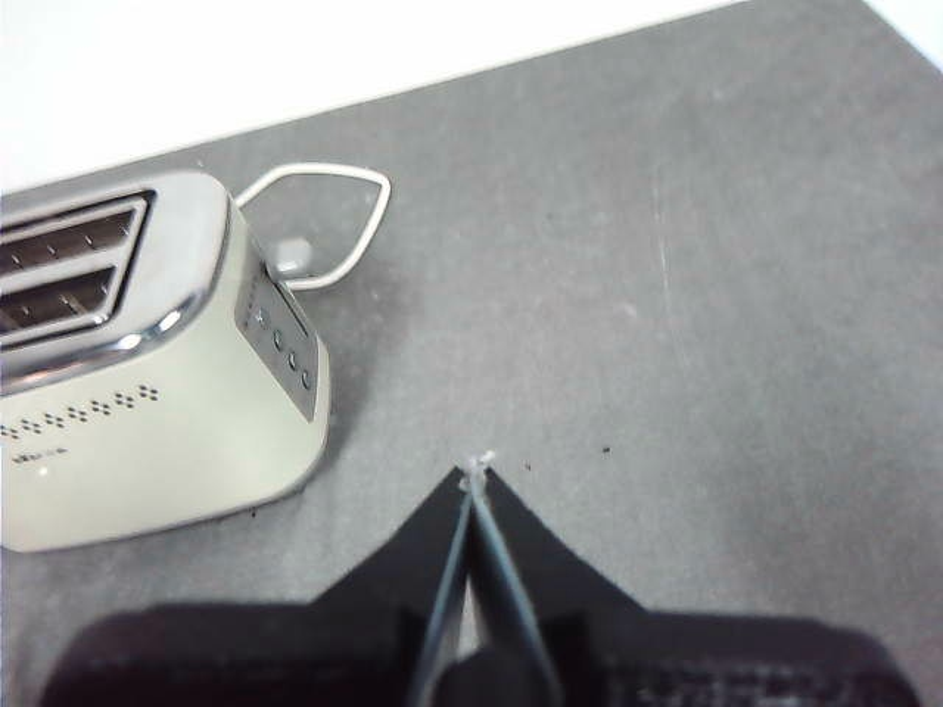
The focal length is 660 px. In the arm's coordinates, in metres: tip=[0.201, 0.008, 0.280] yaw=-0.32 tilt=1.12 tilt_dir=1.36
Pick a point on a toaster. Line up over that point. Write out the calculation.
Toaster: pixel (165, 374)
Spot straight below the gripper: below the picture
Error right in the picture ≈ -0.192 m
Error up in the picture ≈ 0.152 m
Picture right, in the arm's axes = (cos(yaw), sin(yaw)) = (cos(-0.32), sin(-0.32)) = (0.949, -0.315)
Picture up, in the arm's axes = (-sin(yaw), cos(yaw)) = (0.315, 0.949)
Move = error right * picture right + error up * picture up = -0.192 * (0.949, -0.315) + 0.152 * (0.315, 0.949) = (-0.134, 0.205) m
Goal = tip + move = (0.201, 0.008) + (-0.134, 0.205) = (0.067, 0.213) m
Distance to move = sqrt((-0.134)^2 + 0.205^2) = 0.245 m
Lined up before the move (within 0.02 m)? 0.245 >= 0.02, so no
